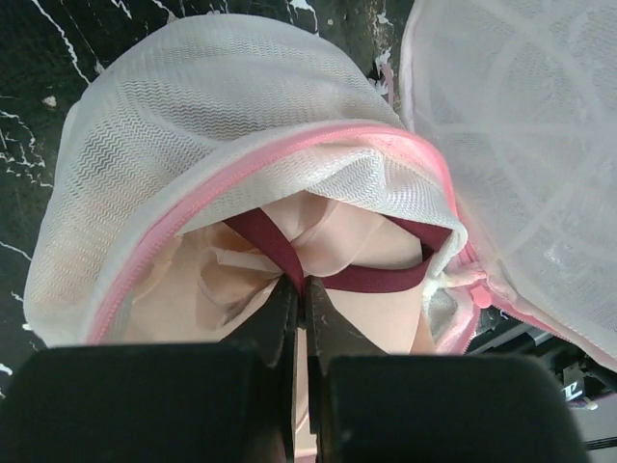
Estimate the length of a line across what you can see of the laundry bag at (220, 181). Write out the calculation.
Actual size ≈ 13.3 cm
Endpoints: (55, 178), (452, 186)
Size in pixels = √((452 − 55)² + (186 − 178)²) = 397 px
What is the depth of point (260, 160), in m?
0.100
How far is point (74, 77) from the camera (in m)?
0.168
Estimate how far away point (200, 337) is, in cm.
12.9
